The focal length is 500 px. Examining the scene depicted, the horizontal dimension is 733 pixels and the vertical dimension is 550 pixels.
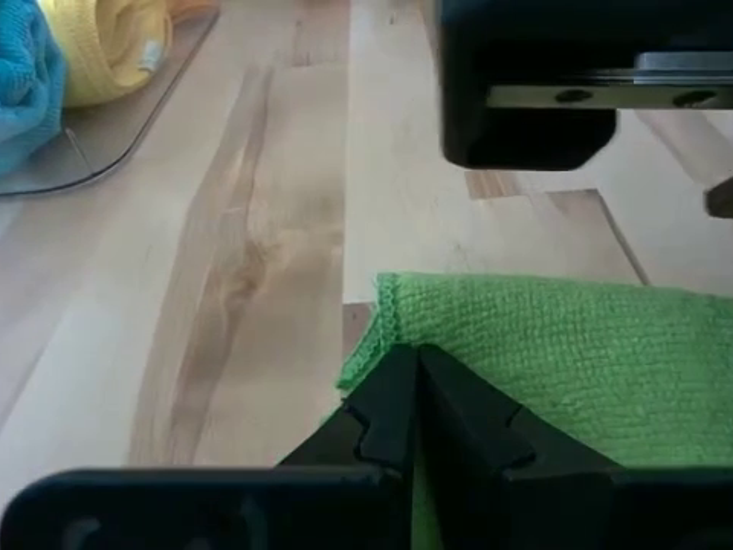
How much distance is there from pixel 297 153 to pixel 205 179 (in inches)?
1.48

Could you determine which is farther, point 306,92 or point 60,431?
point 306,92

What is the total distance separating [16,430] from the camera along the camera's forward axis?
0.414 feet

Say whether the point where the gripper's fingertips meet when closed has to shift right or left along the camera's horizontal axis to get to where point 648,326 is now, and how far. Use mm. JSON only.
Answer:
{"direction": "right", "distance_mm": 49}

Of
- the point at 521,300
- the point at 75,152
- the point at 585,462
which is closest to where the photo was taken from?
the point at 585,462

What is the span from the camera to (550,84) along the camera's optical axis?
77mm

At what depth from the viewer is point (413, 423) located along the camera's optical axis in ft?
0.245

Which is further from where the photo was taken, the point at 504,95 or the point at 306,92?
the point at 306,92

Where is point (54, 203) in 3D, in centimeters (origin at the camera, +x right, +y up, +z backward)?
(-12.4, 2.8, -19.6)

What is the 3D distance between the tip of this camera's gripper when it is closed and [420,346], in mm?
7

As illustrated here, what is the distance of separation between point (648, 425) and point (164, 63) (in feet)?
0.933

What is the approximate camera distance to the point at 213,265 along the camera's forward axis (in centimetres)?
16.1

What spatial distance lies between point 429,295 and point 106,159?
0.557ft

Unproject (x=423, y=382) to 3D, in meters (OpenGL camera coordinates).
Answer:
(0.010, -0.020, -0.089)

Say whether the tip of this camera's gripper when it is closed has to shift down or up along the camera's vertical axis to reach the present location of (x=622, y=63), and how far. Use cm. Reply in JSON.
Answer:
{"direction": "up", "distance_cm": 5.2}

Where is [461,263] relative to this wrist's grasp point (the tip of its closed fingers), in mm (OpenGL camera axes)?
(18, 23, -39)

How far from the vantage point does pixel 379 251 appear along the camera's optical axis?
0.512ft

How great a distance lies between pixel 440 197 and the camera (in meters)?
0.171

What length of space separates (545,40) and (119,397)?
12.7 centimetres

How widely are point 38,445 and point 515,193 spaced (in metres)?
0.157

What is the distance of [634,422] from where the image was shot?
95 millimetres

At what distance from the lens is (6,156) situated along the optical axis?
197mm

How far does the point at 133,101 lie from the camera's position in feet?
0.801

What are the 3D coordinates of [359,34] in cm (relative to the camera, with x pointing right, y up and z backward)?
(-0.4, 13.4, -27.6)

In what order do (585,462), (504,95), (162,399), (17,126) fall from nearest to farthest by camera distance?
(585,462) → (504,95) → (162,399) → (17,126)

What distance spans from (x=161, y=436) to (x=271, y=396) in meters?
0.028

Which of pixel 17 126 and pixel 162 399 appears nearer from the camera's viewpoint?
pixel 162 399
